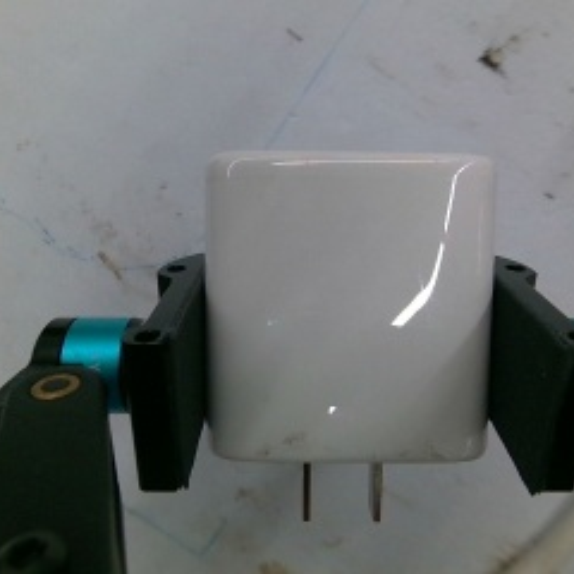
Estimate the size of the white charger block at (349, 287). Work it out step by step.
True size ≈ 5.2 cm
Edges: (349, 154), (349, 460)
Size in the image = 460 − 154 = 306 px
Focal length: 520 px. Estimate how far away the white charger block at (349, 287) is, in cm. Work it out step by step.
Depth = focal length × true size / size in the image = 520 × 5.2 / 306 = 8.8 cm
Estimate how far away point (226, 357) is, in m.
0.089
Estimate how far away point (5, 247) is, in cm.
15.2
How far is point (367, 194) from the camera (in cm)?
8.6
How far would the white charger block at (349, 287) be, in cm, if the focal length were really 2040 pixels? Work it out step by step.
Depth = focal length × true size / size in the image = 2040 × 5.2 / 306 = 34.7 cm
